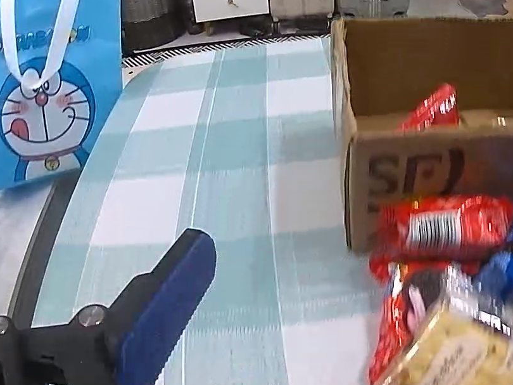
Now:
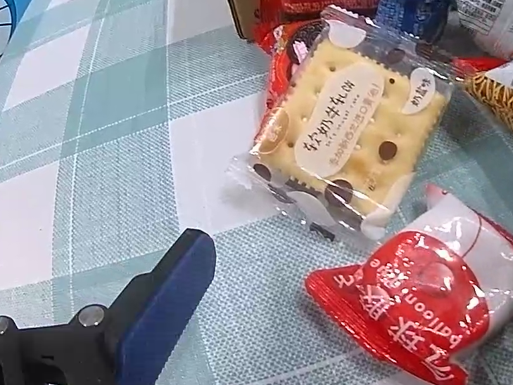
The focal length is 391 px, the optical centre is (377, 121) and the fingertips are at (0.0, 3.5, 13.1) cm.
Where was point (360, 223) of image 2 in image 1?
out of view
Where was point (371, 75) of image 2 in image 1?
[478, 343]
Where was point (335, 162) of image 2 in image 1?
out of view
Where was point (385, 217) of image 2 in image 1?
out of view
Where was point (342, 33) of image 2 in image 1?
[459, 306]
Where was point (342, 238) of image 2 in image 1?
out of view
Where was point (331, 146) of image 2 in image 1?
out of view
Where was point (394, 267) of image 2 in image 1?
out of view
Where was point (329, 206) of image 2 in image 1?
out of view
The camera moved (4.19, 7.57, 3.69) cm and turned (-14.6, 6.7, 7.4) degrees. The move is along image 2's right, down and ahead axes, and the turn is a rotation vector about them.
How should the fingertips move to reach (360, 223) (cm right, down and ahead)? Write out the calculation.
In image 1: out of view, so can't triangulate
Estimated depth ≈ 14.1 cm
Right of the camera = (x - centre x) * depth / focal length = (360 - 377) * 14.1 / 391 = -0.6 cm
Down from the camera = (y - centre y) * depth / focal length = (223 - 121) * 14.1 / 391 = 3.7 cm
From the fingertips = (right, down, depth) - fingertips = (-0.6, 3.7, 14.1) - (0.0, 3.5, 13.1) = (-0.6, 0.2, 1.0) cm
Between the fingers? maybe
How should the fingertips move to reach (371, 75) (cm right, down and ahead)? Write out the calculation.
In image 1: (478, 343)
Lens distortion: too large to triangulate
Estimated depth ≈ 15.4 cm
Right of the camera = (x - centre x) * depth / focal length = (371 - 377) * 15.4 / 391 = -0.2 cm
Down from the camera = (y - centre y) * depth / focal length = (75 - 121) * 15.4 / 391 = -1.8 cm
From the fingertips = (right, down, depth) - fingertips = (-0.2, -1.8, 15.4) - (0.0, 3.5, 13.1) = (-0.2, -5.3, 2.3) cm
Between the fingers? no
